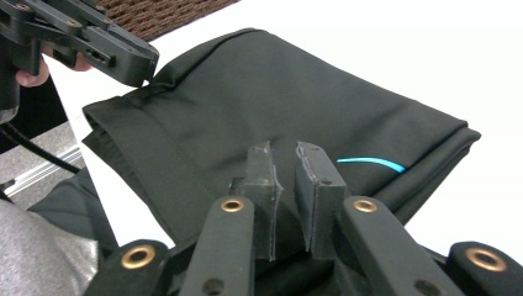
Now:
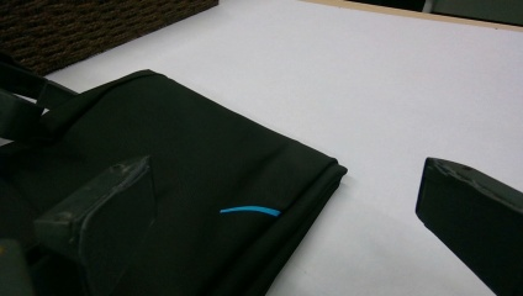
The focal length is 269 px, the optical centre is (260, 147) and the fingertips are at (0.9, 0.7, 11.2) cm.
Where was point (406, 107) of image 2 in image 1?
out of view
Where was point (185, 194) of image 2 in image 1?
[298, 143]
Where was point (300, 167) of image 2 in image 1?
[424, 126]
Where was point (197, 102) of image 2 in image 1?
[303, 58]
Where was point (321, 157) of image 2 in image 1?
[448, 119]
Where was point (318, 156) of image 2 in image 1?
[445, 117]
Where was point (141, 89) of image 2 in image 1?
[247, 43]
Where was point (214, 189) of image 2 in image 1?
[328, 140]
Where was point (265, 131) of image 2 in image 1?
[379, 89]
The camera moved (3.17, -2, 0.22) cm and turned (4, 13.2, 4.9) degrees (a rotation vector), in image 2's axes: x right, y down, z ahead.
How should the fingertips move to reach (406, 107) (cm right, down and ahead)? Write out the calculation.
Same point in image 1: out of view, so can't triangulate
Depth by eye ≈ 23.2 cm
Right of the camera = (x − centre x) × depth / focal length = (406 − 260) × 23.2 / 269 = 12.6 cm
Down from the camera = (y − centre y) × depth / focal length = (107 − 147) × 23.2 / 269 = -3.4 cm
From the fingertips = (right, down, depth) − fingertips = (12.6, -3.4, 23.2) − (0.9, 0.7, 11.2) = (11.7, -4.1, 12.0) cm
Between the fingers? no
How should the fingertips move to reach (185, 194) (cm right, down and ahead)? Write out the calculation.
Same point in image 1: (298, 143)
Lens distortion: small
Without the rotation = (298, 143) rotated by (-4, -13.2, -4.9) degrees = (236, 161)
Shift in x = 236 − 185 = 51 px
Pixels from centre = 236 − 260 = -24 px
Depth = (focal length × move right − pixels from centre × move ahead) / shift = (269 × 3.17 − (-24) × 0.22) / 51 = (852.73 − (-5.28)) / 51 = 858.01 / 51 = 16.8 cm
Right of the camera = (x − centre x) × depth / focal length = (185 − 260) × 16.8 / 269 = -4.7 cm
Down from the camera = (y − centre y) × depth / focal length = (194 − 147) × 16.8 / 269 = 2.9 cm
From the fingertips = (right, down, depth) − fingertips = (-4.7, 2.9, 16.8) − (0.9, 0.7, 11.2) = (-5.6, 2.2, 5.6) cm
Between the fingers? no
